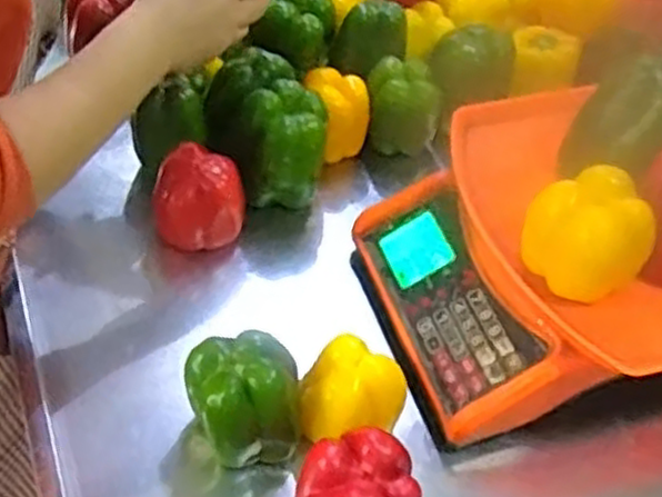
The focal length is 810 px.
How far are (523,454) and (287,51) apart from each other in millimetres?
439

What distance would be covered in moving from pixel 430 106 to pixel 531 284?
29.0cm

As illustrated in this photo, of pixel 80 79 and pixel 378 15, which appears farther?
pixel 378 15

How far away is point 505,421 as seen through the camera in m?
0.670

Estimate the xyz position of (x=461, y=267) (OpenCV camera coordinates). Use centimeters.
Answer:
(11.1, 1.8, 72.5)

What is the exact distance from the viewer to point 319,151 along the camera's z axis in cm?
77.2

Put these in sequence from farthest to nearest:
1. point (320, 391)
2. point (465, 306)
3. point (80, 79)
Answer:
point (465, 306) → point (320, 391) → point (80, 79)

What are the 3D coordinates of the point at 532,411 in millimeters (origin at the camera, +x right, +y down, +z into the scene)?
(160, 133, 674)

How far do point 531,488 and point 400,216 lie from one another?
0.264 meters

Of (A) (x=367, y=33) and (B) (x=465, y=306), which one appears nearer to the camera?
(B) (x=465, y=306)

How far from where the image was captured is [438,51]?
0.894m

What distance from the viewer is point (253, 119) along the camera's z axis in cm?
74.2

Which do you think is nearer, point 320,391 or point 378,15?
point 320,391

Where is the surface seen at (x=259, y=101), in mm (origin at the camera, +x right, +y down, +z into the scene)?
(-67, -133, 747)

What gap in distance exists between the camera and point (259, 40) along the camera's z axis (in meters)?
0.834

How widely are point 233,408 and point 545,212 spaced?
10.60 inches

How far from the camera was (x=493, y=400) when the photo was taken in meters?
0.647

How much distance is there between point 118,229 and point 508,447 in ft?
1.473

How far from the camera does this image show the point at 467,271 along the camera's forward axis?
72.1 cm

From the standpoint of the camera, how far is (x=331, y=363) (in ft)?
2.045

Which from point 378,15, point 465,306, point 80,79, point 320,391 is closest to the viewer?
point 80,79

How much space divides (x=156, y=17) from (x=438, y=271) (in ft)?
1.060

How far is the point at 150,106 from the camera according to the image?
0.776m
